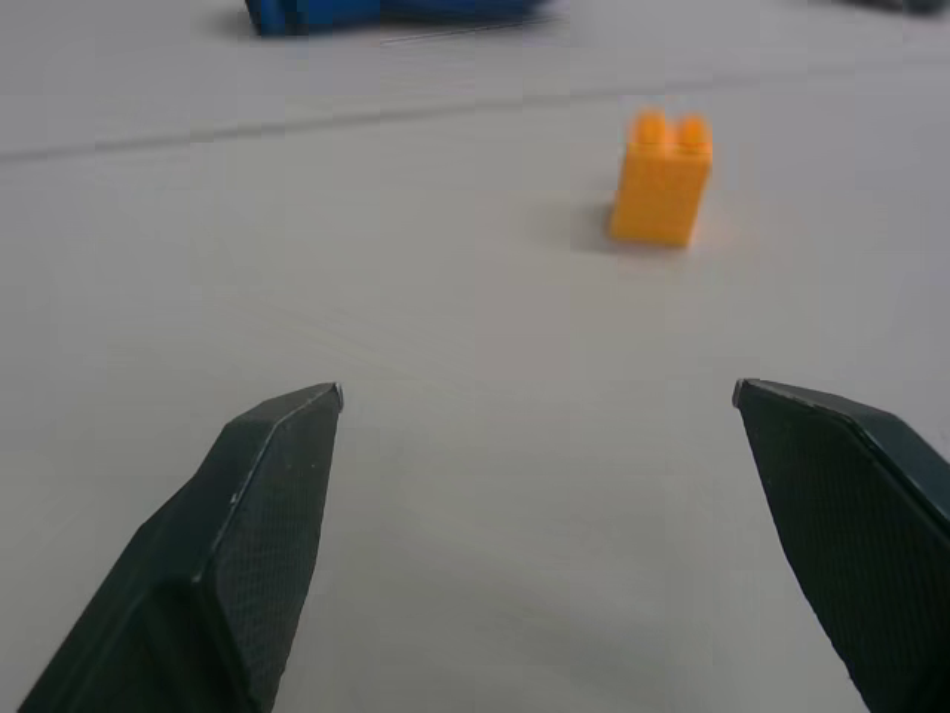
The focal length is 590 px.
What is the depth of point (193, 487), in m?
0.064
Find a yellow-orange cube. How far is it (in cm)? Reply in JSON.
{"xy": [662, 178], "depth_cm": 21.1}
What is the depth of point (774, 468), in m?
0.090
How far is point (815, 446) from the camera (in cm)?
7.8
